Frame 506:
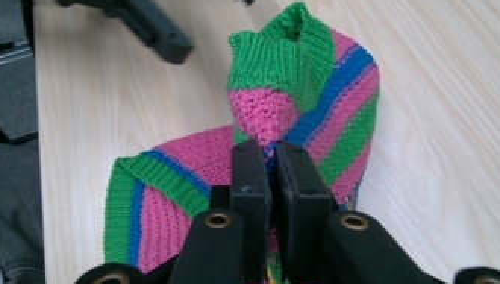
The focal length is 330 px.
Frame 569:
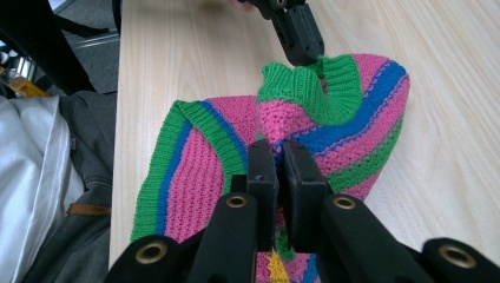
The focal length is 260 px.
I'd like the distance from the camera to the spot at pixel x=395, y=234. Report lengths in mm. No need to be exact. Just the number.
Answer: 168
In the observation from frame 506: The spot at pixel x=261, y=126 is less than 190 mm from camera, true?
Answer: Yes
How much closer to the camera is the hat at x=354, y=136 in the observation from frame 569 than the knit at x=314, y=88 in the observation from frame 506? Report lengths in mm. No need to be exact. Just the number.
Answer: 29
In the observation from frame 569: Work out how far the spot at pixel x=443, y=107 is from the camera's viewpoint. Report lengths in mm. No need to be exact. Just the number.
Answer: 202
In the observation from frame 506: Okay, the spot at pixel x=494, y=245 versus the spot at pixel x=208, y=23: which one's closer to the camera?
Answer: spot at pixel x=494, y=245
